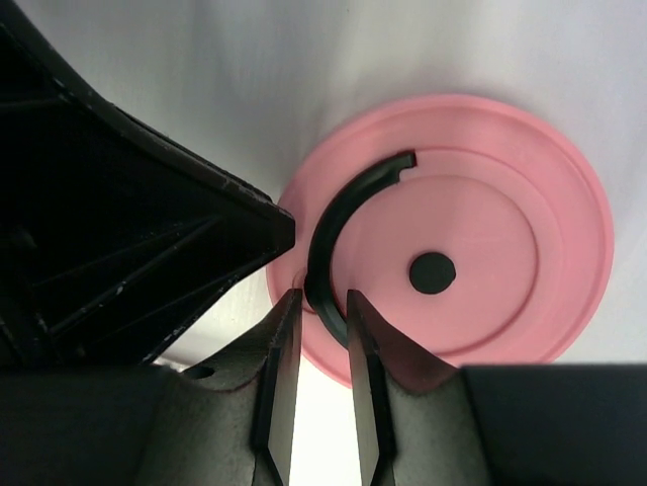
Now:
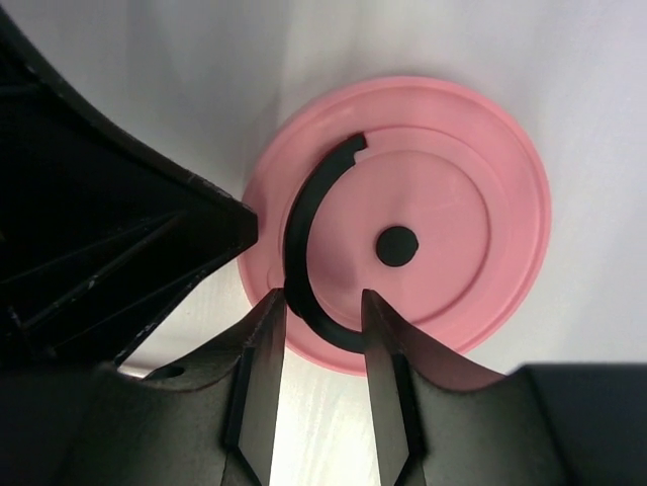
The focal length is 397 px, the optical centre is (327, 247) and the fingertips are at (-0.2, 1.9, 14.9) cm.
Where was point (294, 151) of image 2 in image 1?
[337, 160]
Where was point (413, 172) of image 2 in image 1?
[461, 199]
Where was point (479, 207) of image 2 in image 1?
[529, 244]
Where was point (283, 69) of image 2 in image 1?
[334, 75]
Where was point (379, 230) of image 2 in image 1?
[415, 254]
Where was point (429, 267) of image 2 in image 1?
[465, 299]
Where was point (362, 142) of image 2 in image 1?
[411, 160]
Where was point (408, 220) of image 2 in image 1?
[448, 247]
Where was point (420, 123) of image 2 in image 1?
[477, 148]
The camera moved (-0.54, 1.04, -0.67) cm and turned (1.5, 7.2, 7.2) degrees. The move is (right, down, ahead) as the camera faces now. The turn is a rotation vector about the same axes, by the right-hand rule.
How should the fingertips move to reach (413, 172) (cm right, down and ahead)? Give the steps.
In image 1: (461, 199)
Lens distortion: small
With the camera's turn undone = (461, 199) rotated by (-1.5, -7.2, -7.2) degrees = (401, 198)
Disparity in y = 198 - 172 = 26 px
Pixels from centre = 198 - 247 = -49 px
Depth = (focal length · move down - pixels from centre · move ahead) / disparity = (397 · 1.04 - (-49) · (-0.67)) / 26 = (412.88 - 32.83) / 26 = 380.05 / 26 = 14.6 cm
Right of the camera = (x - centre x) · depth / focal length = (413 - 327) · 14.6 / 397 = 3.2 cm
Down from the camera = (y - centre y) · depth / focal length = (172 - 247) · 14.6 / 397 = -2.8 cm
From the fingertips = (right, down, depth) - fingertips = (3.2, -2.8, 14.6) - (-0.2, 1.9, 14.9) = (3.4, -4.7, -0.3) cm
Between the fingers? no
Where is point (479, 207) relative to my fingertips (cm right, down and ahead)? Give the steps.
In image 1: (529, 244)
Lens distortion: small
With the camera's turn undone = (529, 244) rotated by (-1.5, -7.2, -7.2) degrees = (468, 233)
Disparity in y = 233 - 207 = 26 px
Pixels from centre = 233 - 247 = -14 px
Depth = (focal length · move down - pixels from centre · move ahead) / disparity = (397 · 1.04 - (-14) · (-0.67)) / 26 = (412.88 - 9.38) / 26 = 403.5 / 26 = 15.5 cm
Right of the camera = (x - centre x) · depth / focal length = (479 - 327) · 15.5 / 397 = 5.9 cm
Down from the camera = (y - centre y) · depth / focal length = (207 - 247) · 15.5 / 397 = -1.6 cm
From the fingertips = (right, down, depth) - fingertips = (5.9, -1.6, 15.5) - (-0.2, 1.9, 14.9) = (6.1, -3.5, 0.6) cm
Between the fingers? no
